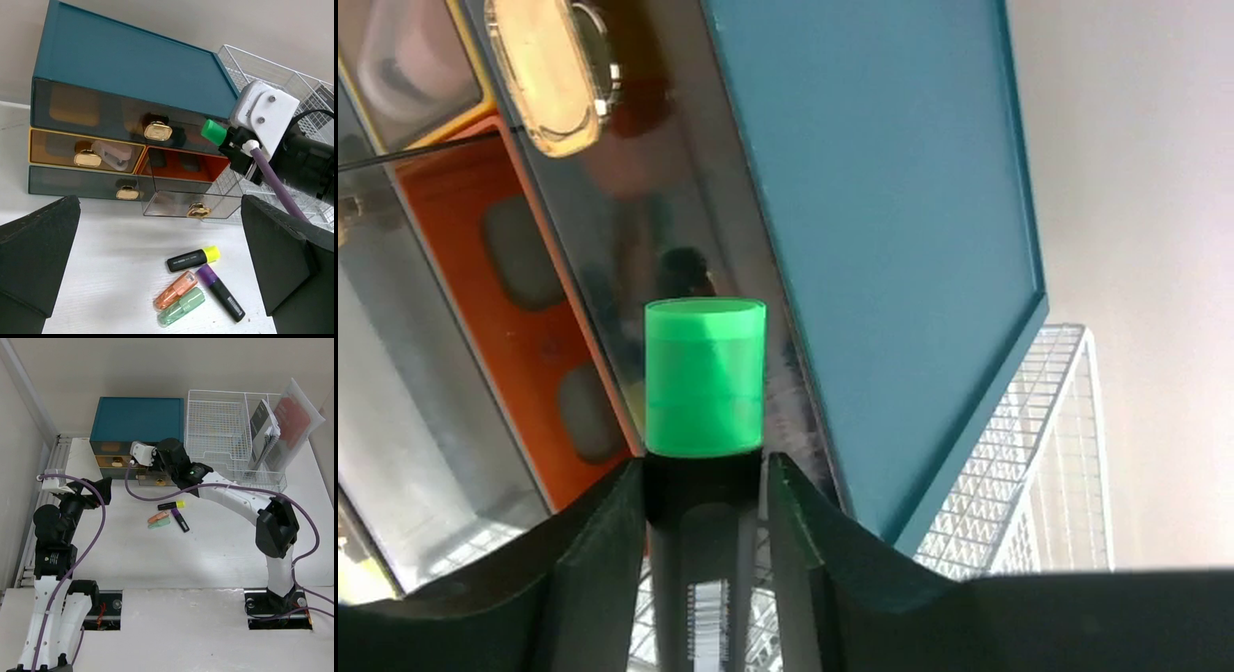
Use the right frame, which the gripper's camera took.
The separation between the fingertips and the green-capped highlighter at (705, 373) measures 1.2 inches.
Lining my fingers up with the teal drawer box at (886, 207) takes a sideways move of 2.1 inches to the right.
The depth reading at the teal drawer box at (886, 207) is 7.5 inches.
